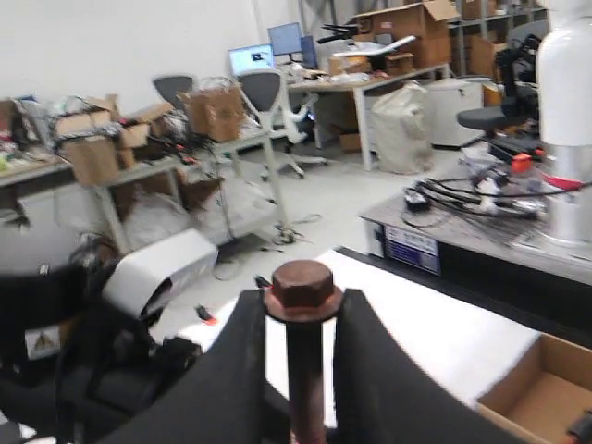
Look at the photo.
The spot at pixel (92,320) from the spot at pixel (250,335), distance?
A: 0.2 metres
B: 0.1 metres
A

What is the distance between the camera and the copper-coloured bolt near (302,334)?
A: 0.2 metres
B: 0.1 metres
B

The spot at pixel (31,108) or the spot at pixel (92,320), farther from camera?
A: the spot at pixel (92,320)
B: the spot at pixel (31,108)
B

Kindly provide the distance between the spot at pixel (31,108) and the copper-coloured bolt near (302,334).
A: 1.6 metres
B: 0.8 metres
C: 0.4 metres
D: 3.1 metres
D

